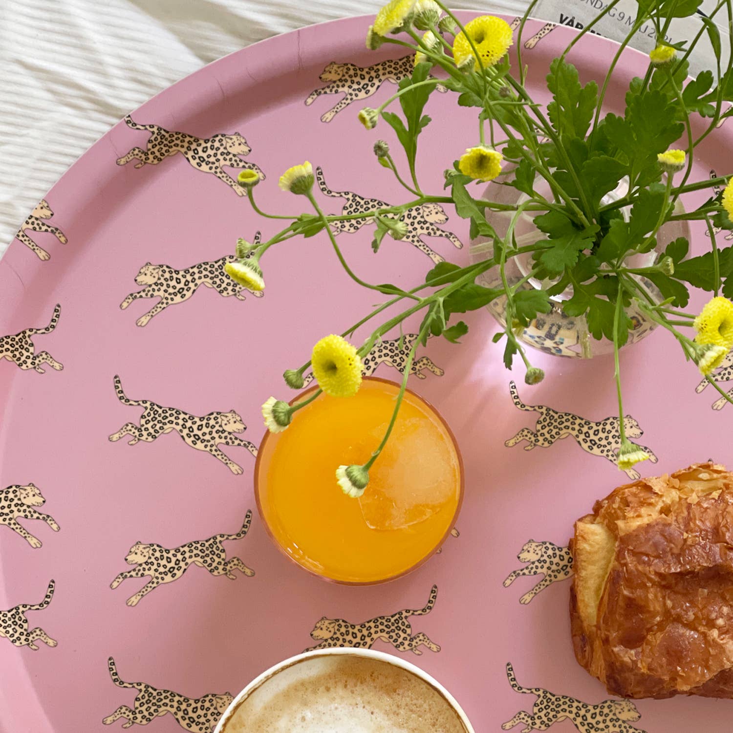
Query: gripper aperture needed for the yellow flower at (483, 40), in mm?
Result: ~19 mm.
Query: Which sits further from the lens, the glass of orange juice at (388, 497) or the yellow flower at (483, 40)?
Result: The glass of orange juice.
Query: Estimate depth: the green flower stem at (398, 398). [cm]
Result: ~34.1 cm.
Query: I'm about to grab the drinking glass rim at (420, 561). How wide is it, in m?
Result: ~0.086 m.
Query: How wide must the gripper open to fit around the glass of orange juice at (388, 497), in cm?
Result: ~7.8 cm.
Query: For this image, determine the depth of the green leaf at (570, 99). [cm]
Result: ~35.4 cm.
